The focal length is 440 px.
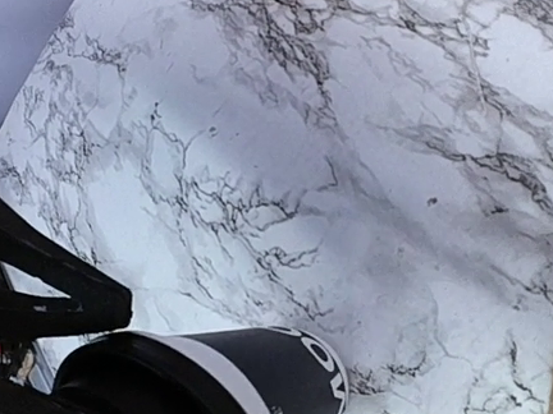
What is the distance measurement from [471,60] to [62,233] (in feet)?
1.069

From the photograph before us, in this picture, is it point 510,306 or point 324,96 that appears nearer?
point 510,306

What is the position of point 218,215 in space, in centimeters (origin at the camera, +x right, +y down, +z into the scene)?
(-3.4, 0.5, 26.0)

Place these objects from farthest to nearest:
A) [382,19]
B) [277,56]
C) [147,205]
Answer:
[147,205], [277,56], [382,19]

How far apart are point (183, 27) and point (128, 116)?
82 mm

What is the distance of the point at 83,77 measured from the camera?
37.6cm

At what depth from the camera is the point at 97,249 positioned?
311 mm

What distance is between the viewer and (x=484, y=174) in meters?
0.190

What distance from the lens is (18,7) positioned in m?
0.422

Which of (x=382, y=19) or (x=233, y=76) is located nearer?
(x=382, y=19)

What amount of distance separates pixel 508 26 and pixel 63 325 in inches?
9.36

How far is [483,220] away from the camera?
186 mm

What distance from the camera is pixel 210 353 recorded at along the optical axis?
0.115 metres

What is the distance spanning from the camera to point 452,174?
19.8 cm

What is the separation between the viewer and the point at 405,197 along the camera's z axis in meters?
0.207

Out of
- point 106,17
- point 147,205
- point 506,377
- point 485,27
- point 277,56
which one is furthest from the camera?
point 106,17

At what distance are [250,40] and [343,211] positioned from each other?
0.136m

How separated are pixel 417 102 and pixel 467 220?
0.213 ft

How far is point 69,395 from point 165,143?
0.220 meters

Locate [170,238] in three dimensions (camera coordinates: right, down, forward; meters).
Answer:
(-0.067, 0.020, 0.275)

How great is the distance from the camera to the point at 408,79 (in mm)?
218

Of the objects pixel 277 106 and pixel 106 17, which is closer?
pixel 277 106

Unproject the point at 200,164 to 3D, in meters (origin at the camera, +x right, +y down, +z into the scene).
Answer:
(-0.048, -0.027, 0.276)
